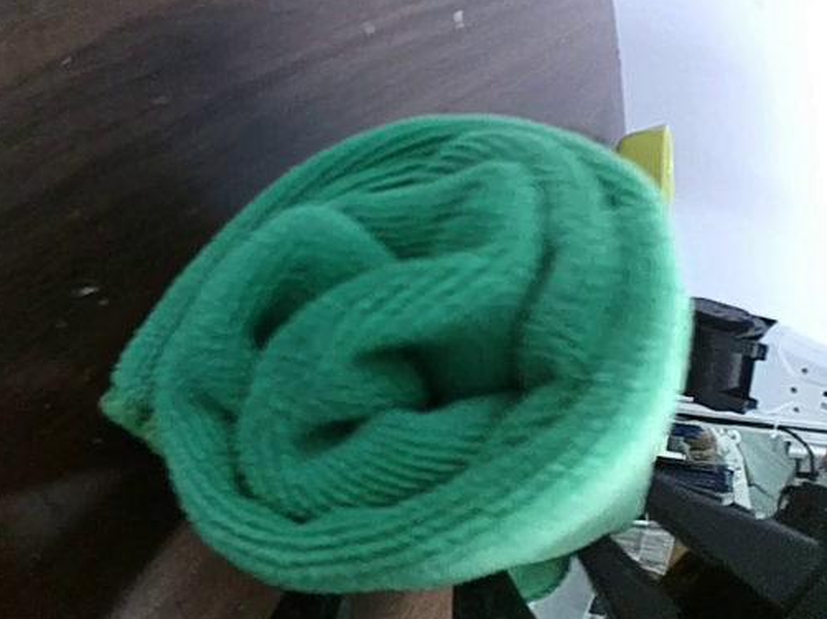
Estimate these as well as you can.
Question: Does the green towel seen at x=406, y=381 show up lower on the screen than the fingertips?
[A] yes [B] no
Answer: [B]

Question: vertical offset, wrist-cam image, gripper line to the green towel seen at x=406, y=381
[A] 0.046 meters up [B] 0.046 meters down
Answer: [A]

